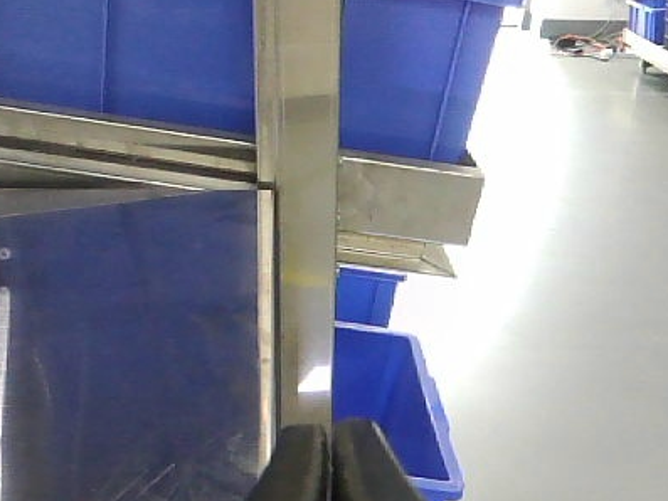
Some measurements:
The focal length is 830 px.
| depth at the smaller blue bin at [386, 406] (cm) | 133.4 |
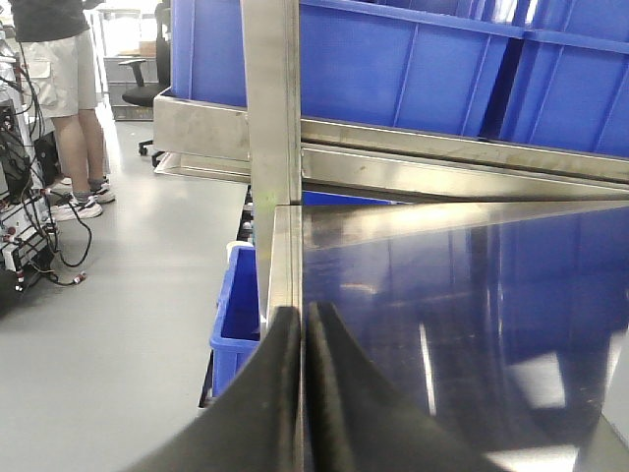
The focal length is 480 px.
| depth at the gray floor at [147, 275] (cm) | 207.1 |
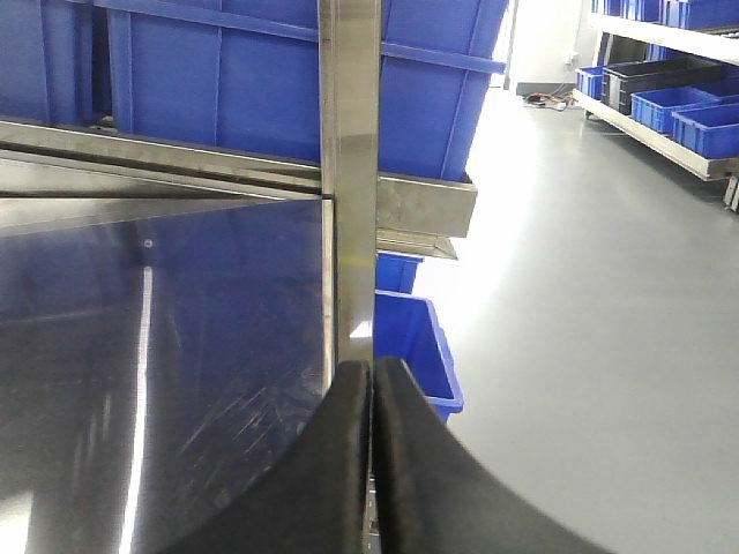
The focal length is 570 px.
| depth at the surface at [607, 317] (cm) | 196.1 |
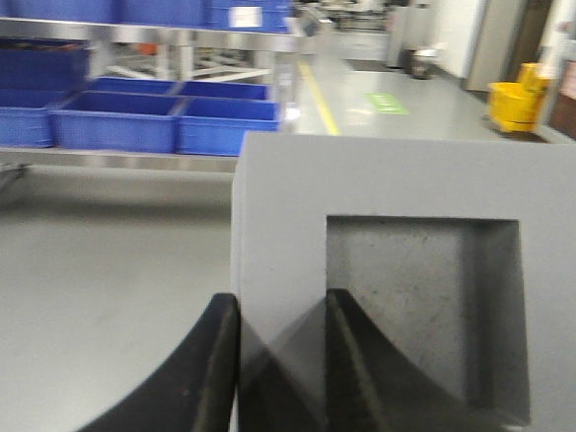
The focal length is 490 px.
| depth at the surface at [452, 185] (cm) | 12.2 |
